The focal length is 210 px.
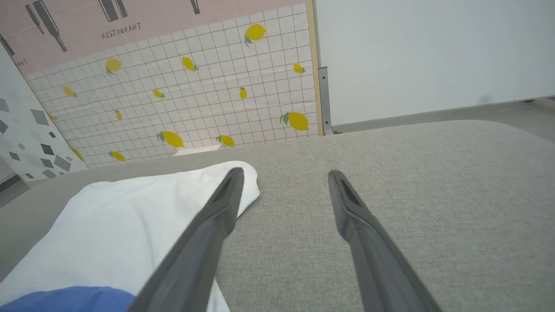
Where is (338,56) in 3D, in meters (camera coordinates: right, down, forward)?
(0.258, -0.421, 0.907)

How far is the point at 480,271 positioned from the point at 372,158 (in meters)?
0.177

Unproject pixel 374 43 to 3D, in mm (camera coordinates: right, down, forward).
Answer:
(398, -459, 873)

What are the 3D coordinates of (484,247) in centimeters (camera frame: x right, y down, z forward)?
(17.5, 7.8, 17.3)

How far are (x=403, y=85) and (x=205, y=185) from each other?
100.0 cm

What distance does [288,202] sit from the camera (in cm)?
26.1

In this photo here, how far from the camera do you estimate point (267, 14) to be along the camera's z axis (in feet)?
2.345

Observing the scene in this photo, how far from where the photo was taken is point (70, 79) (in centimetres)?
87.1

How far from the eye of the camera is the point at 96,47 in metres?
0.799

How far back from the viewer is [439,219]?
8.04 inches

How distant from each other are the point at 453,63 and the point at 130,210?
1219 mm

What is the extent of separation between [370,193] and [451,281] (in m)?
0.108

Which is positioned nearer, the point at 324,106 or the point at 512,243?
the point at 512,243

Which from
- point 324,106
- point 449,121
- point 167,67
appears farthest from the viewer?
point 324,106

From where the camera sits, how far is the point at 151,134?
98.9 centimetres

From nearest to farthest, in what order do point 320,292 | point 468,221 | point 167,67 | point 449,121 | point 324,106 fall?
1. point 320,292
2. point 468,221
3. point 449,121
4. point 167,67
5. point 324,106

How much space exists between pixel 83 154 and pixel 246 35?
3.409 feet

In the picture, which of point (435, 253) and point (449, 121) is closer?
point (435, 253)

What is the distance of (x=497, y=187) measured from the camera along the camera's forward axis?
22.7 centimetres

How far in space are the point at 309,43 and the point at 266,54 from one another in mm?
157

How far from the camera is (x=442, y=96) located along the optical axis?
3.162ft

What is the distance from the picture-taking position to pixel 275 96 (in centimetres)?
85.6

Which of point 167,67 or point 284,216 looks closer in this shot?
point 284,216
